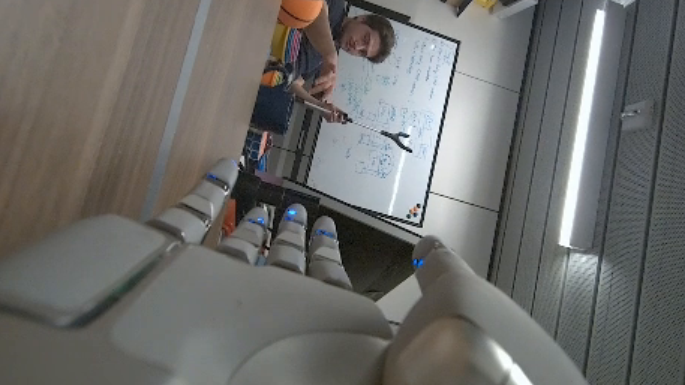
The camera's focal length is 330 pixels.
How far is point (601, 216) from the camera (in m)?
1.60
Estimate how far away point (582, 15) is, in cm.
201.5
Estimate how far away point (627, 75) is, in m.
1.63
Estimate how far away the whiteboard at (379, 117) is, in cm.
205.6
